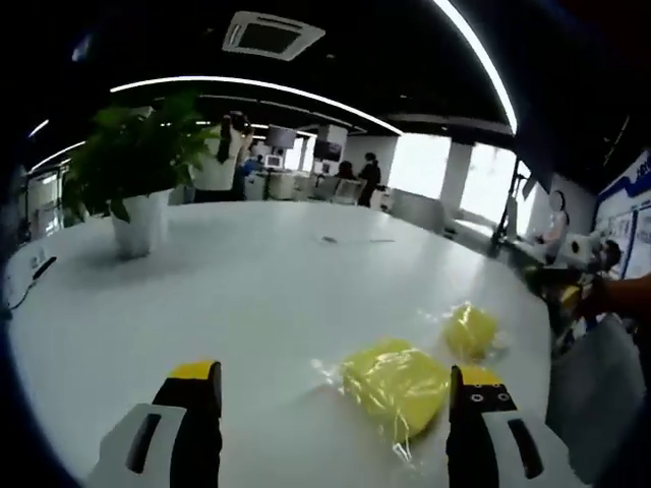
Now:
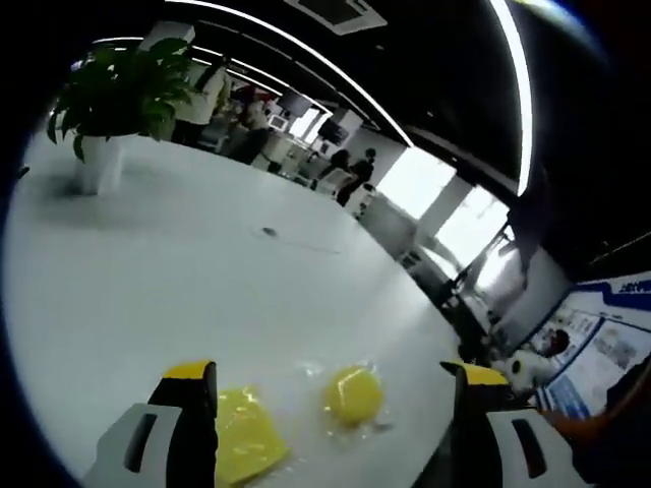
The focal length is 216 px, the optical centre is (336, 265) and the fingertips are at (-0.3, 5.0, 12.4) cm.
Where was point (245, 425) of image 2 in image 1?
[408, 367]
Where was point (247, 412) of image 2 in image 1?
[400, 357]
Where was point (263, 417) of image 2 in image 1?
[421, 356]
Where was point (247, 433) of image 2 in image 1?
[412, 374]
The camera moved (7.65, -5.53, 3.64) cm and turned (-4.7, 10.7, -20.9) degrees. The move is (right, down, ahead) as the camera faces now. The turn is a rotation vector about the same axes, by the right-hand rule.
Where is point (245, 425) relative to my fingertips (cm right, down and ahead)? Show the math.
In image 1: (408, 367)
Lens distortion: too large to triangulate
Estimated depth ≈ 13.5 cm
Right of the camera ≈ -7.8 cm
Down from the camera ≈ 13.7 cm
From the fingertips = (right, down, depth) - fingertips = (-7.8, 13.7, 13.5) - (-0.3, 5.0, 12.4) = (-7.5, 8.7, 1.1) cm
Between the fingers? no
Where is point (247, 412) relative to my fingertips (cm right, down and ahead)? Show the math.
In image 1: (400, 357)
Lens distortion: too large to triangulate
Estimated depth ≈ 14.7 cm
Right of the camera ≈ -7.9 cm
Down from the camera ≈ 13.0 cm
From the fingertips = (right, down, depth) - fingertips = (-7.9, 13.0, 14.7) - (-0.3, 5.0, 12.4) = (-7.6, 8.0, 2.3) cm
Between the fingers? no
